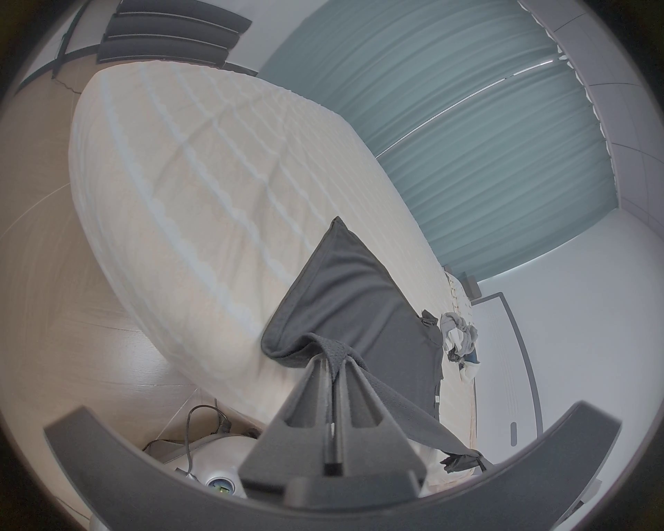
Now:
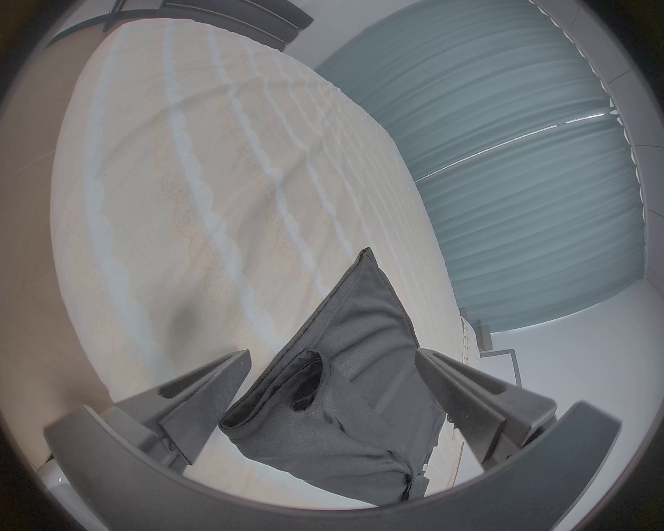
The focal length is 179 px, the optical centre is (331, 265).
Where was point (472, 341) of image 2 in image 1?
[460, 291]
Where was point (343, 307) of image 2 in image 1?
[326, 257]
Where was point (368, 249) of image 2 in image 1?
[338, 217]
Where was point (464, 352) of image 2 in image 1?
[454, 302]
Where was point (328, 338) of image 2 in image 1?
[319, 276]
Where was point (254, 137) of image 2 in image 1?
[241, 154]
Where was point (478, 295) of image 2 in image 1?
[457, 249]
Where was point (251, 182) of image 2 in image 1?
[249, 185]
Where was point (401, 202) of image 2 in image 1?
[363, 178]
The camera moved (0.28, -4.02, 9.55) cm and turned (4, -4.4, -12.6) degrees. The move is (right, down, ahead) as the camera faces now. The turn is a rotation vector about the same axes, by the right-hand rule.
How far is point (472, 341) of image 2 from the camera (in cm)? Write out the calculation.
In image 1: (460, 291)
Lens distortion: too large to triangulate
Depth ≈ 106.9 cm
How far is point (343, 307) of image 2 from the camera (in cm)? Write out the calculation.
In image 1: (326, 257)
Lens distortion: small
With the camera's turn undone = (326, 257) rotated by (-4, 4.4, 12.6) degrees = (340, 270)
Parallax in y = 270 - 307 = -37 px
Pixels from centre = 270 - 265 = 5 px
Depth = (focal length × move down - pixels from centre × move ahead) / parallax = (179 × (-4.02) - 5 × 9.55) / (-37) = (-719.58 - 47.75) / (-37) = -767.33 / (-37) = 20.7 cm
